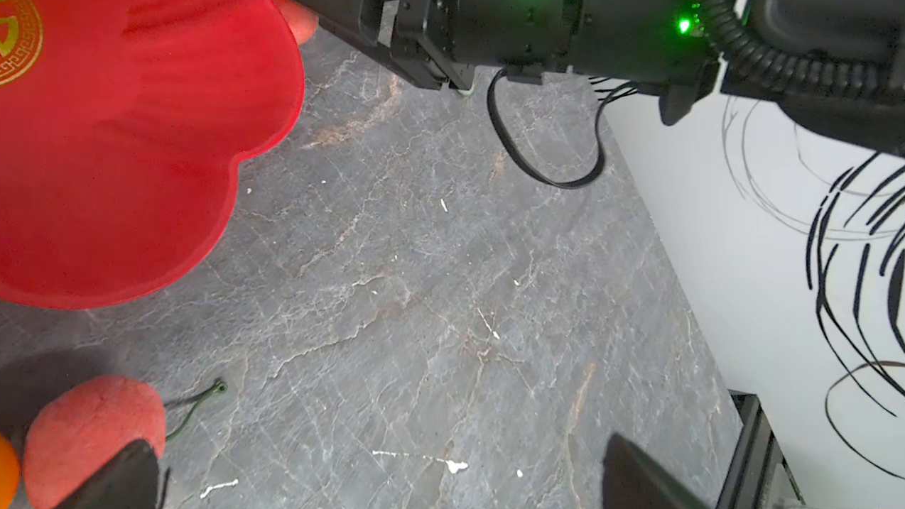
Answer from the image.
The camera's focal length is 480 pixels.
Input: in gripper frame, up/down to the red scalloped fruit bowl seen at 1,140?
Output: The TCP, moving up or down in the tool frame to center on the red scalloped fruit bowl seen at 1,140, needs to go 0.8 inches up.
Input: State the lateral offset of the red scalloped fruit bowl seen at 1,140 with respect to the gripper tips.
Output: Compared with the fingertips, the red scalloped fruit bowl seen at 1,140 sits off to the side by 5.7 inches left.
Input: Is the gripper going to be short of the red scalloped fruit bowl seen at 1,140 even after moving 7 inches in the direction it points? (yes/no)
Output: No
